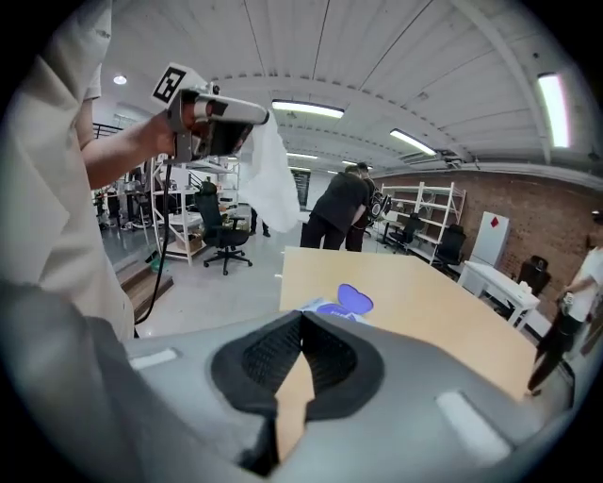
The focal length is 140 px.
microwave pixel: No microwave in view
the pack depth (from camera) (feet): 1.1
